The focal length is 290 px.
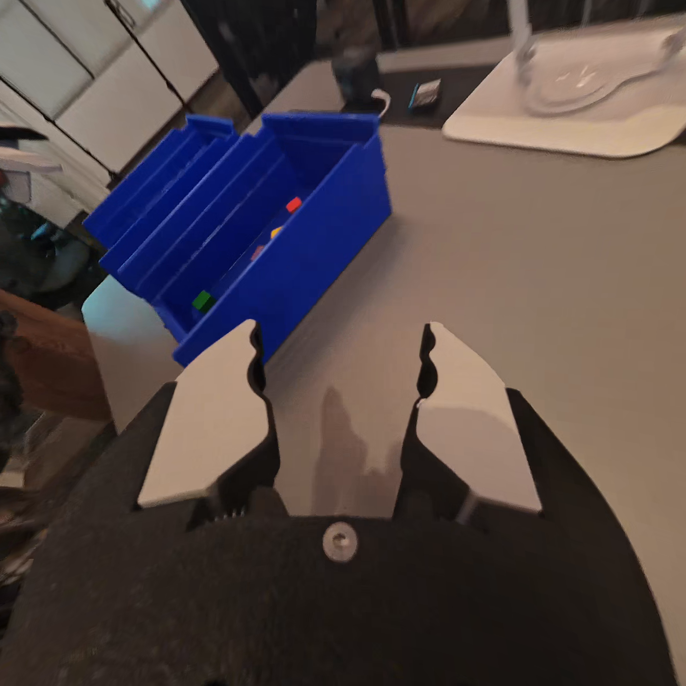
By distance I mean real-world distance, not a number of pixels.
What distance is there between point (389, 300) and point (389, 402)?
10.5cm

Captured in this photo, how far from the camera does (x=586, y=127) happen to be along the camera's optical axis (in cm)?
28.1

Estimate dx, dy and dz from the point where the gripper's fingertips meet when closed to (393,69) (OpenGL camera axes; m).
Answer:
(0.088, 0.462, -0.352)

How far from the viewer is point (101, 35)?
3.328 metres

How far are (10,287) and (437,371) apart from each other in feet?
8.769

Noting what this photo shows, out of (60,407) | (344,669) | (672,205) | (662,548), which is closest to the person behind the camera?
(344,669)

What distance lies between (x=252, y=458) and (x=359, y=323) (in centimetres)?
23.9

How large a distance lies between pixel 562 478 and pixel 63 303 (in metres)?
2.730

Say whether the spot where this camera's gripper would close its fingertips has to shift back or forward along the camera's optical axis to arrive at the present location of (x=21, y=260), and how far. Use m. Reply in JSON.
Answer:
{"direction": "forward", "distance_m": 1.753}

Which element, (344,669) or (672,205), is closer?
(344,669)

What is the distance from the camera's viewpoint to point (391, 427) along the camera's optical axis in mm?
239

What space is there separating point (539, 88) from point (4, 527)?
71.2cm

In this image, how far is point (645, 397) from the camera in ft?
0.594

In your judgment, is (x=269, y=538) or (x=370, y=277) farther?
(x=370, y=277)

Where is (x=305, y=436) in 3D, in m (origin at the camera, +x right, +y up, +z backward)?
(-0.035, -0.087, -0.267)

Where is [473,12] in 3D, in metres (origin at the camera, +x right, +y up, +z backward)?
(0.867, 2.199, -1.916)

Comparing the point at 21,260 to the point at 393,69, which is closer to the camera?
the point at 393,69

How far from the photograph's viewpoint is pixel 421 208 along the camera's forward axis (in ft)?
1.084

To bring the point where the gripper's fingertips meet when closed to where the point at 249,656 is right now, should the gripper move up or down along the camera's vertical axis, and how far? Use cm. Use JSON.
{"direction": "down", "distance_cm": 5.1}

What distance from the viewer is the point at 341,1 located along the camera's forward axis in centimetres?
317.2

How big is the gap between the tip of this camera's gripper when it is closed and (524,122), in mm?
352

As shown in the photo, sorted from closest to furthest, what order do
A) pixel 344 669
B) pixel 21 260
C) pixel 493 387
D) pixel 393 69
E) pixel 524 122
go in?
pixel 344 669, pixel 493 387, pixel 524 122, pixel 393 69, pixel 21 260

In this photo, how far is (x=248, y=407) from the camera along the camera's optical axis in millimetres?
80

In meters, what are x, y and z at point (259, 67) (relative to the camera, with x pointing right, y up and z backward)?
(-0.568, 1.874, -1.960)

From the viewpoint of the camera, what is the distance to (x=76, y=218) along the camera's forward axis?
12.448 feet

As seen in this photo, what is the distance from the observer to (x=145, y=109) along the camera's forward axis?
149.70 inches

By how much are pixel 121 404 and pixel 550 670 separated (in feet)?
1.656
